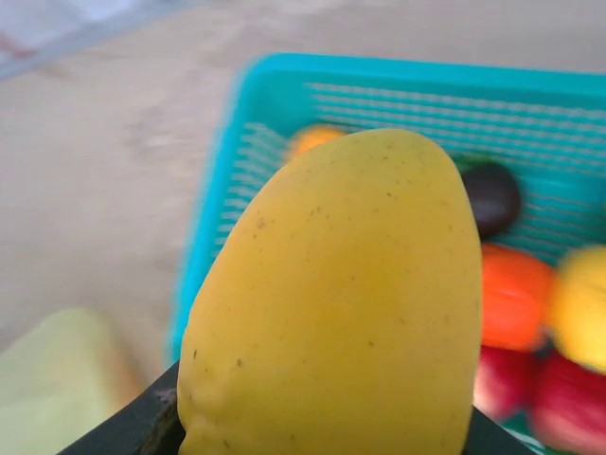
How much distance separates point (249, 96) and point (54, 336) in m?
0.398

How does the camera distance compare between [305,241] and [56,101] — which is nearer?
[305,241]

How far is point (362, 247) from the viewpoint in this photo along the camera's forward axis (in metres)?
0.068

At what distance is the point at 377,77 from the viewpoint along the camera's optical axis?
0.831 ft

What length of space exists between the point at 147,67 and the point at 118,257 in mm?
236

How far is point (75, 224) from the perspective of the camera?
47.0 centimetres

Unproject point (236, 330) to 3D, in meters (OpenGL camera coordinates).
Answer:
(-0.012, -0.019, -0.067)

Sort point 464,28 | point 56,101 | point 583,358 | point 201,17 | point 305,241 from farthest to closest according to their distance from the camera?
point 56,101 > point 201,17 > point 464,28 > point 583,358 > point 305,241

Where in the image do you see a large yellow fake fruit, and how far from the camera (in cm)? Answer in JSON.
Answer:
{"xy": [341, 303], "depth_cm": 6.4}

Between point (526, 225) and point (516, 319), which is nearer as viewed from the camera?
point (516, 319)

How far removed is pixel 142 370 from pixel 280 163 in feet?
0.913

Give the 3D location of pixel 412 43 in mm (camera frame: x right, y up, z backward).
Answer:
(106, 173, -353)

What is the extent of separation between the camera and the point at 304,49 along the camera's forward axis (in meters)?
0.391

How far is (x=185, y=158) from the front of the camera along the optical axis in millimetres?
425

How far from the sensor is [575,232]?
0.290m

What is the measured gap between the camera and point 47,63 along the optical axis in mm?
525

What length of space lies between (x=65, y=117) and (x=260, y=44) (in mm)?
292

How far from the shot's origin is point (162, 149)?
43.8cm
